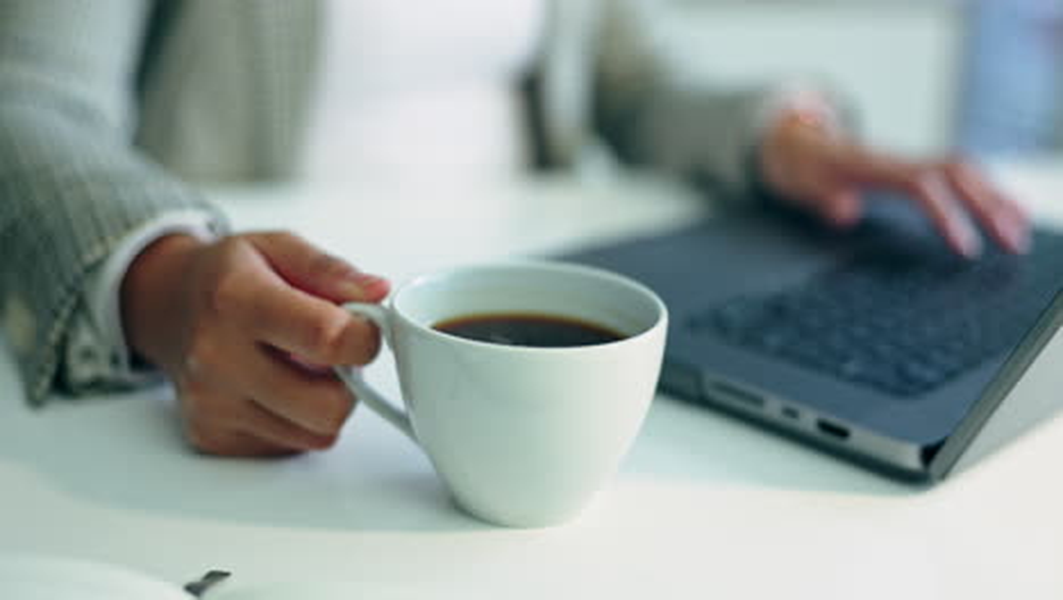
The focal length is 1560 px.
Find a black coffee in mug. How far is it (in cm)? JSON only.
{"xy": [528, 330], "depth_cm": 52.8}
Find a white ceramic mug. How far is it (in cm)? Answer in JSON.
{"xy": [519, 392], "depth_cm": 47.8}
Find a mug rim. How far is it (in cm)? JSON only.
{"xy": [530, 264], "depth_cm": 54.3}
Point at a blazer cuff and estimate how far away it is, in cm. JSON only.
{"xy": [105, 314], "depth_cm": 60.0}
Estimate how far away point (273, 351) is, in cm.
54.2
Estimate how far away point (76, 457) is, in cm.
55.5
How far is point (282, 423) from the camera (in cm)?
54.6
